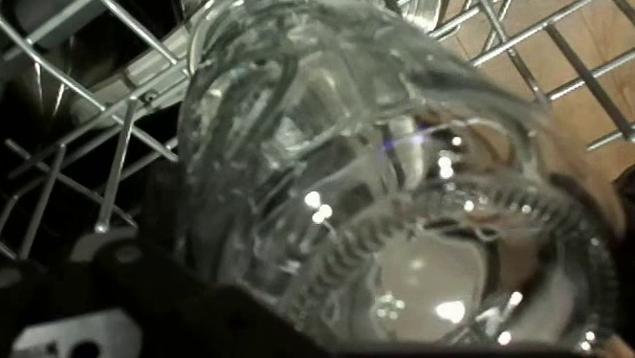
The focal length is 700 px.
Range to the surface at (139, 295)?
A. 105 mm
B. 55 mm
A. 105 mm
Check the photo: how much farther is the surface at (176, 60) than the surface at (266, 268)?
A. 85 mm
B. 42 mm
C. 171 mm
C. 171 mm
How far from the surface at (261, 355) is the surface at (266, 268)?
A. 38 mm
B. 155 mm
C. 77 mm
A. 38 mm
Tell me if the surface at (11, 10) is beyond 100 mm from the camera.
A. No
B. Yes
B. Yes
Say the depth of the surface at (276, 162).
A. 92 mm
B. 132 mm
B. 132 mm
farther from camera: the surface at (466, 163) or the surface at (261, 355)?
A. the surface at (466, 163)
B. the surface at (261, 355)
A. the surface at (466, 163)
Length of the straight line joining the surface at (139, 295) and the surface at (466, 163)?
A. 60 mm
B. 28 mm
A. 60 mm
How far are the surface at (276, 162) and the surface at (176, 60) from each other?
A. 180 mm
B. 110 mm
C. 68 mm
A. 180 mm
